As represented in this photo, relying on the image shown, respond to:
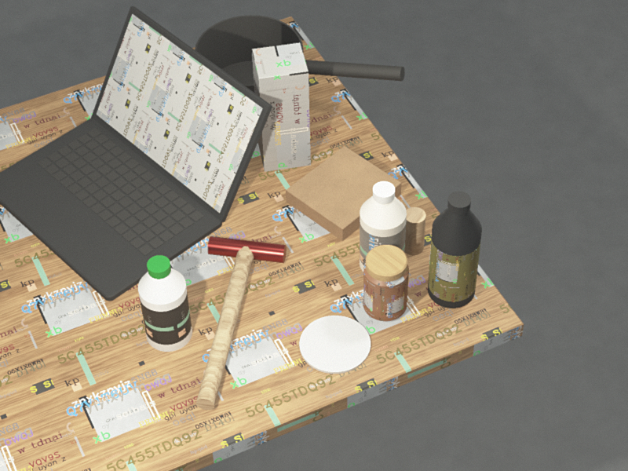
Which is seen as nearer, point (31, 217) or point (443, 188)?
point (31, 217)

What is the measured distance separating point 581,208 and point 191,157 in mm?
1509

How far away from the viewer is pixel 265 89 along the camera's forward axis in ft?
6.398

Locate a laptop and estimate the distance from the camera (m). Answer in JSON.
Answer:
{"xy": [140, 162], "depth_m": 2.074}

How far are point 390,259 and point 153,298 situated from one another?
0.319 metres

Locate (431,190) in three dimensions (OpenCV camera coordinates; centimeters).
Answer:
(28.7, -11.1, 332.5)

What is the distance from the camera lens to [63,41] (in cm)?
372.7

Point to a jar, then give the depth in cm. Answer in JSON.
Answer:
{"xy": [385, 282], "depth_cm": 181.1}

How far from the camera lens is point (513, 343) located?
3006mm

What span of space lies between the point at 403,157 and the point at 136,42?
4.684ft

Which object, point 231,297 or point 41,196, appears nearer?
point 231,297

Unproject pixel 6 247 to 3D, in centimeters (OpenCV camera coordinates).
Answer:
(-44.8, 1.8, 197.7)

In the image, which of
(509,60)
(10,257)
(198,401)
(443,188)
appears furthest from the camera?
(509,60)

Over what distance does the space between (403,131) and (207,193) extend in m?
1.530

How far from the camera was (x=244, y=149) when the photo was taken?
1949 mm

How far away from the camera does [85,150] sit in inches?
82.37

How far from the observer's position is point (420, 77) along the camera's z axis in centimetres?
360.5

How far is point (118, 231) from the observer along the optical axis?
197.8cm

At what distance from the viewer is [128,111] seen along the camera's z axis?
209.0 centimetres
